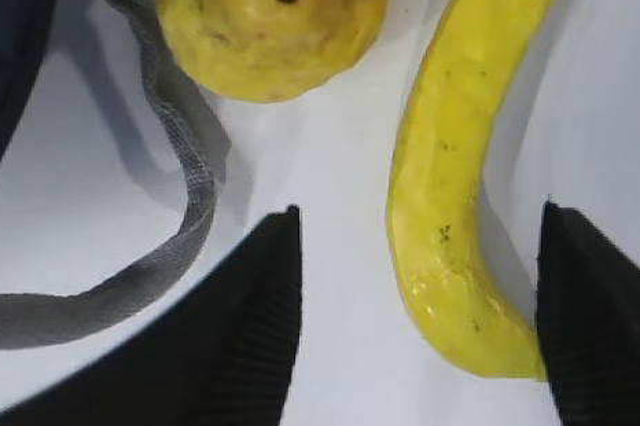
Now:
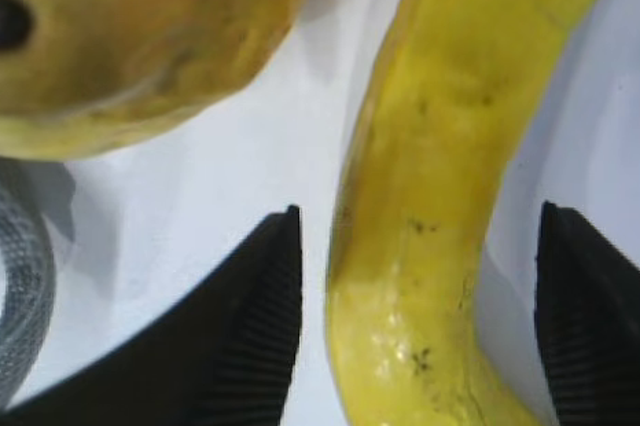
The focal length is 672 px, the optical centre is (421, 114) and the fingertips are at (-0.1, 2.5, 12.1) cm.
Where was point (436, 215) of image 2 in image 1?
[455, 139]
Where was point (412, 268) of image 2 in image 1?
[441, 173]
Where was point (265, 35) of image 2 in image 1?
[367, 33]
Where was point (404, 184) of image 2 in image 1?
[437, 120]
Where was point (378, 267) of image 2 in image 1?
[421, 171]
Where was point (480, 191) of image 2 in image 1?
[480, 129]
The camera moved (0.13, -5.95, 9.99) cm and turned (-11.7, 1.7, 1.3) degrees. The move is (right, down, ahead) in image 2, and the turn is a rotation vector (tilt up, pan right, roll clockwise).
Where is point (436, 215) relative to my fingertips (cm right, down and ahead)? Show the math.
Match in image 1: (455, 139)
Lens distortion: small
With the camera's turn undone = (455, 139) rotated by (11.7, -1.7, -1.3) degrees = (434, 0)
Disparity in y = 0 - 215 = -215 px
Pixels from centre = 0 - 114 = -114 px
Depth = (focal length * move down - pixels from centre * move ahead) / disparity = (672 * (-5.95) - (-114) * 9.99) / (-215) = (-3998.4 - (-1138.86)) / (-215) = -2859.54 / (-215) = 13.3 cm
Right of the camera = (x - centre x) * depth / focal length = (436 - 421) * 13.3 / 672 = 0.3 cm
Down from the camera = (y - centre y) * depth / focal length = (215 - 114) * 13.3 / 672 = 2.0 cm
Offset = (right, down, depth) - fingertips = (0.3, 2.0, 13.3) - (-0.1, 2.5, 12.1) = (0.4, -0.5, 1.2) cm
Would closing now pinch that exact spot? maybe
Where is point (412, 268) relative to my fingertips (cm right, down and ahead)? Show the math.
Match in image 1: (441, 173)
Lens distortion: small
With the camera's turn undone = (441, 173) rotated by (11.7, -1.7, -1.3) degrees = (421, 35)
Disparity in y = 35 - 268 = -233 px
Pixels from centre = 35 - 114 = -79 px
Depth = (focal length * move down - pixels from centre * move ahead) / disparity = (672 * (-5.95) - (-79) * 9.99) / (-233) = (-3998.4 - (-789.21)) / (-233) = -3209.19 / (-233) = 13.8 cm
Right of the camera = (x - centre x) * depth / focal length = (412 - 421) * 13.8 / 672 = -0.2 cm
Down from the camera = (y - centre y) * depth / focal length = (268 - 114) * 13.8 / 672 = 3.2 cm
Offset = (right, down, depth) - fingertips = (-0.2, 3.2, 13.8) - (-0.1, 2.5, 12.1) = (-0.1, 0.7, 1.7) cm
Would closing now pinch that exact spot? maybe
